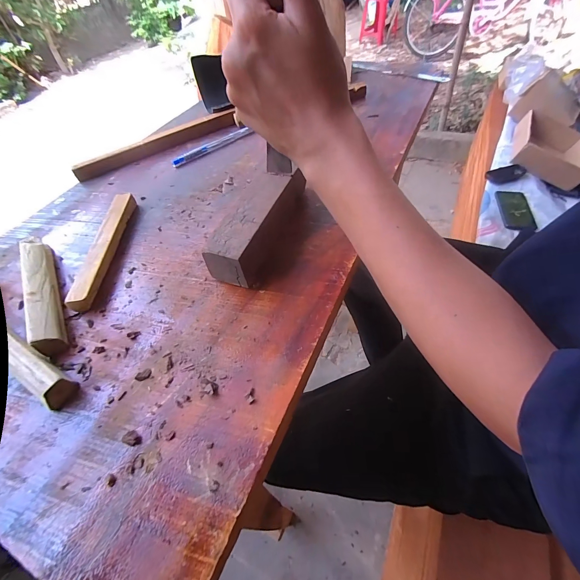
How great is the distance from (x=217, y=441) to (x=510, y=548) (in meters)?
0.53

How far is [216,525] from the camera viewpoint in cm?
15.4

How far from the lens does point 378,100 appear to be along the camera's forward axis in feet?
1.56

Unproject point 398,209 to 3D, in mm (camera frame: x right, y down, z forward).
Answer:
(75, -56, 201)

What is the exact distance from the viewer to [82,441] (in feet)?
0.62

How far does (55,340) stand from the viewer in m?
0.22

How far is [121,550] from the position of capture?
15.3cm

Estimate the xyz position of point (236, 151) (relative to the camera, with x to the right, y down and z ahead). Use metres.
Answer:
(-0.074, -0.192, 0.406)

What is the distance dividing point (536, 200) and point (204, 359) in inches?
41.77

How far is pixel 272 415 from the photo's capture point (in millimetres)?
186

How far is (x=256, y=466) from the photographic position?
170mm

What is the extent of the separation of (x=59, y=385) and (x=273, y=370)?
146mm

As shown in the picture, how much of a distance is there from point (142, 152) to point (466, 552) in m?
0.75

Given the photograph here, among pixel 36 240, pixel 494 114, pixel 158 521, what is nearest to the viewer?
pixel 158 521

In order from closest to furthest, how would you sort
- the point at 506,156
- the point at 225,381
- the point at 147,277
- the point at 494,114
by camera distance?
the point at 225,381
the point at 147,277
the point at 506,156
the point at 494,114

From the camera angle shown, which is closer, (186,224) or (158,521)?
(158,521)

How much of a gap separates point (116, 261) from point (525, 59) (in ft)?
5.94

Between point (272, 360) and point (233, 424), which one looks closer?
point (233, 424)

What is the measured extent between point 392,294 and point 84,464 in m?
0.23

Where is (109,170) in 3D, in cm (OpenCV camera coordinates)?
(-25.4, -16.8, 41.0)

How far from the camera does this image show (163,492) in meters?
0.17

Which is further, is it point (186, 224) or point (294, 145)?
point (186, 224)

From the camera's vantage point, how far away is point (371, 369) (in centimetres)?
46.7
